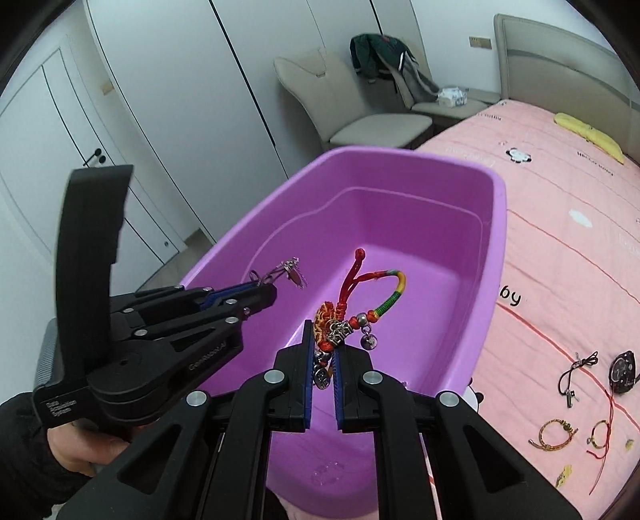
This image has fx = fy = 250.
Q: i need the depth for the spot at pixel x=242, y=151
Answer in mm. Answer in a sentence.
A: From the look of it, the spot at pixel x=242, y=151 is 1022 millimeters from the camera.
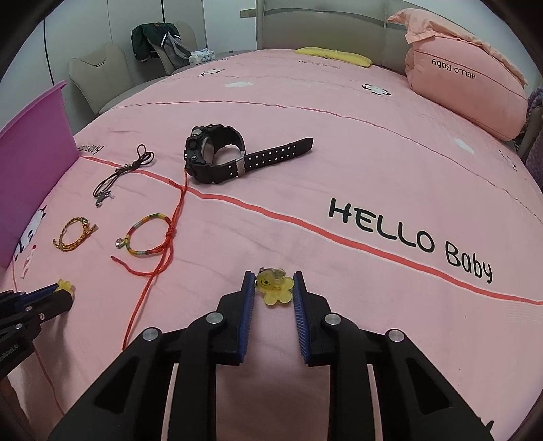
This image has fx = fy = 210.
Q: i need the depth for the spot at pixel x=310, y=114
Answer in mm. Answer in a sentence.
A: From the look of it, the spot at pixel x=310, y=114 is 293 millimeters from the camera.
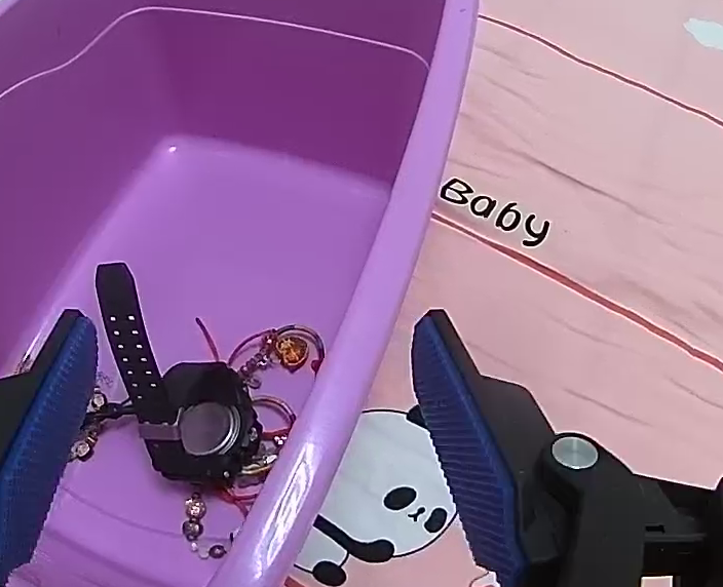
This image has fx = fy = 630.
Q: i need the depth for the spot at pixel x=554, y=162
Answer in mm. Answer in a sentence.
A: From the look of it, the spot at pixel x=554, y=162 is 462 millimeters from the camera.
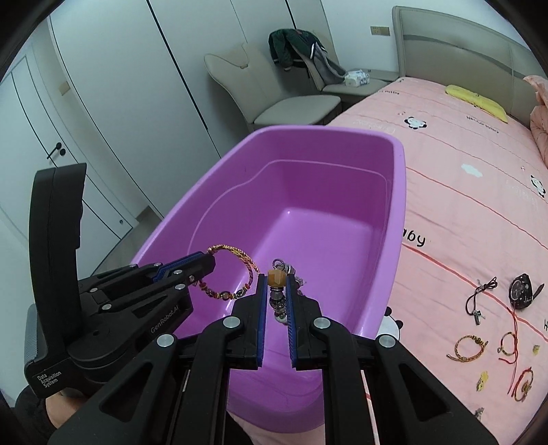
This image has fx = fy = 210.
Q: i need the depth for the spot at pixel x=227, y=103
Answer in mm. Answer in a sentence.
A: From the look of it, the spot at pixel x=227, y=103 is 1066 millimeters from the camera.
